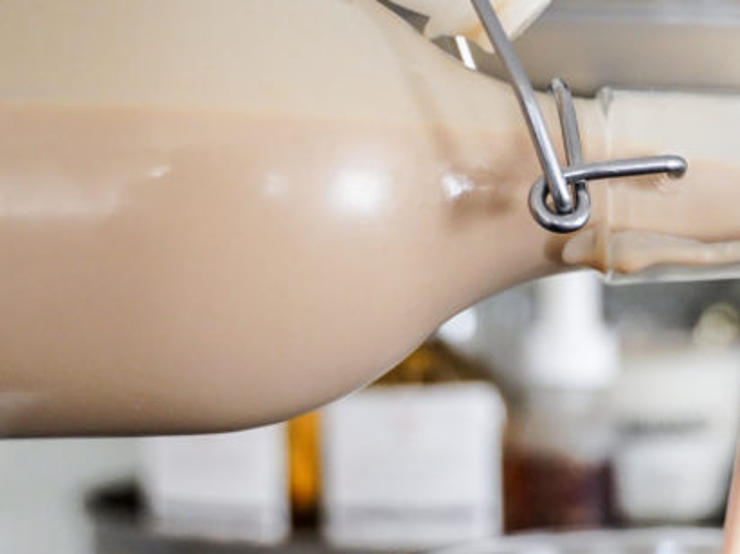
depth check: the white bottle with label near [562, 411] vs the metal clasp wire, which is farther
Answer: the white bottle with label
